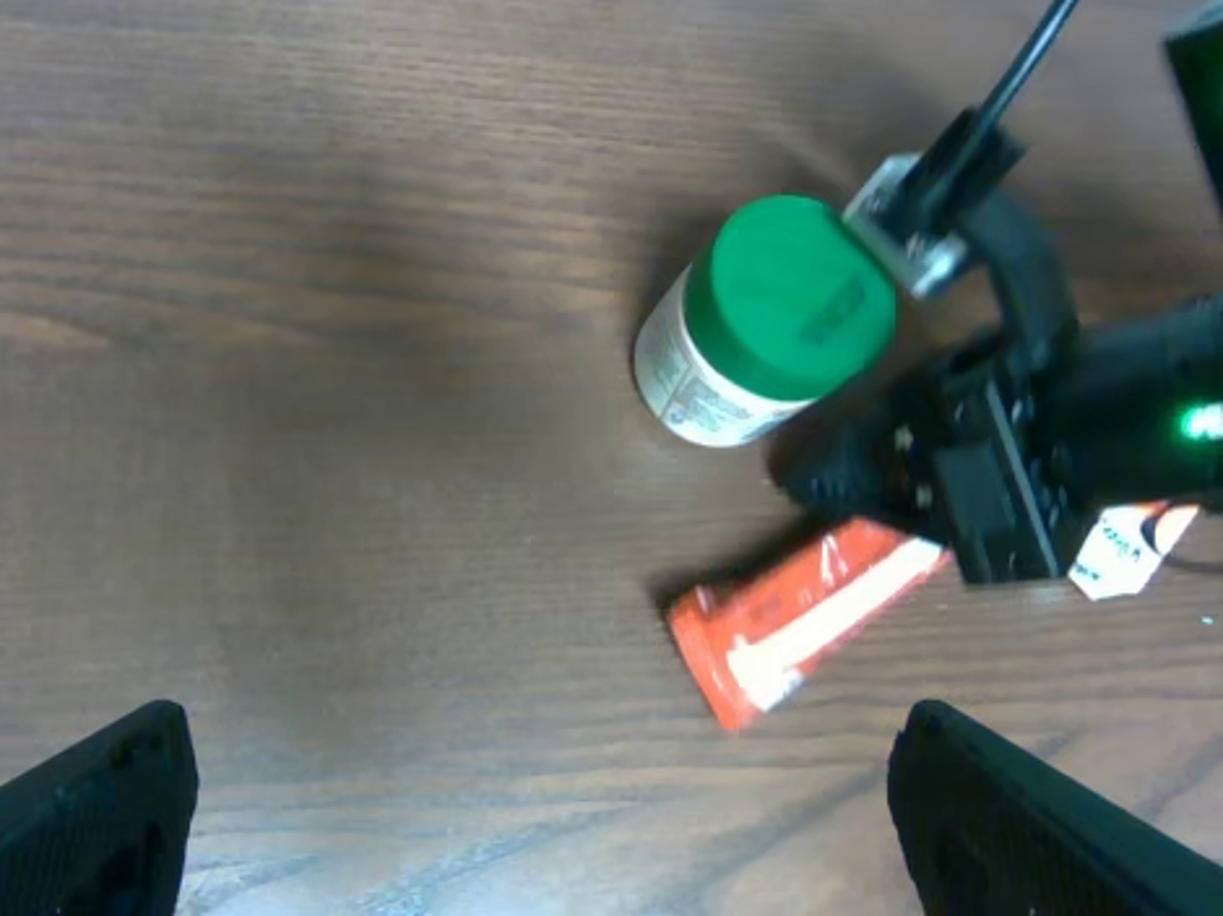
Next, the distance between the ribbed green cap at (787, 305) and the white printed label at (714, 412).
Close to 5.1 cm.
